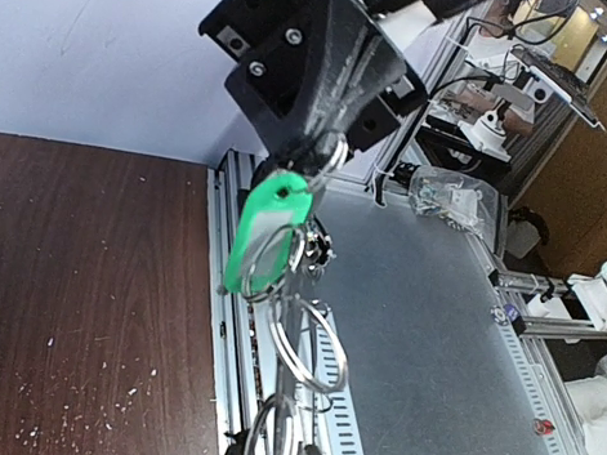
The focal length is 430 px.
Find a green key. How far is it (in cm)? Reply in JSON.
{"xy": [280, 201], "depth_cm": 12.2}
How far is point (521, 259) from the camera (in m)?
2.40
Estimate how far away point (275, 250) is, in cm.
12.8
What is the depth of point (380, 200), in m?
0.81
